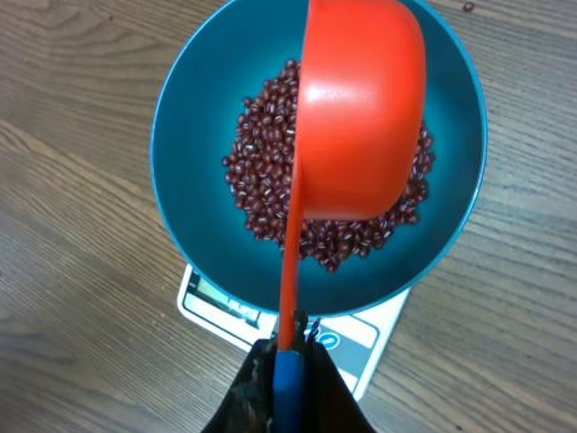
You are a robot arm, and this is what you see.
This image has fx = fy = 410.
Which one is more distant from the lens: the spot at column 308, row 118 or the spot at column 150, row 86? Answer in JSON.
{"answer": "spot at column 150, row 86"}

Quick one: depth of the spot at column 8, row 382? Answer in cm. Answer in JSON.
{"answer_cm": 38.9}

Depth of the spot at column 472, row 35 from the viewer? Answer in cm. Answer in JSON.
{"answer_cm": 26.5}

Could you tell me how far apart the spot at column 427, row 413 and the spot at column 308, row 118 really are? Answer in cm. Answer in JSON.
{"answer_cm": 24.9}

The spot at column 537, row 134 is how far from the camera? Answer in cm. Answer in JSON.
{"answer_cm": 25.2}

The spot at column 427, row 413 — depth? Answer in cm. Answer in JSON.
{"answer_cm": 27.0}

If you measured straight from the spot at column 150, row 86 to the spot at column 472, row 35 with a ruler, what would you get? Answer in cm. Answer in JSON.
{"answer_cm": 25.2}

What distance is the spot at column 527, row 16 from the camera at? Answer in cm. Answer in JSON.
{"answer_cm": 25.5}

